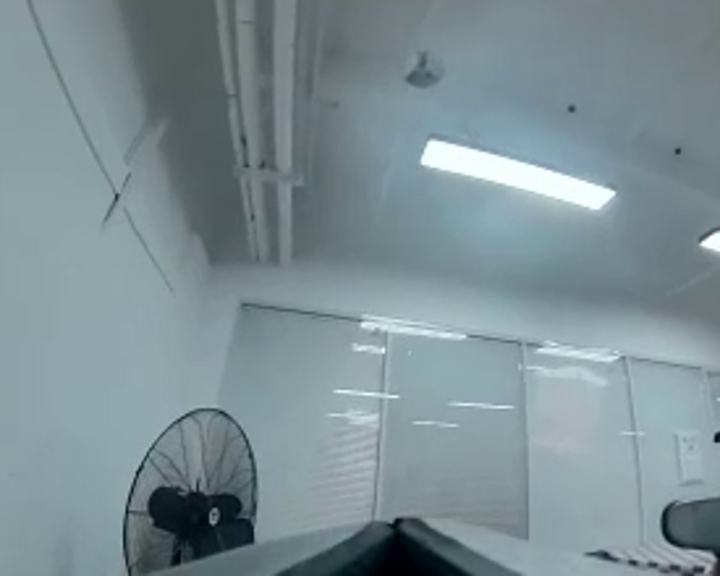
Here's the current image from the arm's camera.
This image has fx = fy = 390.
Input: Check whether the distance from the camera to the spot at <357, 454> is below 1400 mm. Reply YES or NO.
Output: NO
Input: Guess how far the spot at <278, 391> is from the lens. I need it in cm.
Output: 264.3 cm
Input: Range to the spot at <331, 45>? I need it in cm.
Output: 251.5 cm
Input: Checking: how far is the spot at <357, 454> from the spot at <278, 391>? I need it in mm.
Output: 691 mm
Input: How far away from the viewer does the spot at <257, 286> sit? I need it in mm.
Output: 2971 mm
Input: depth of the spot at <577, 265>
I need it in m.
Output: 3.486 m
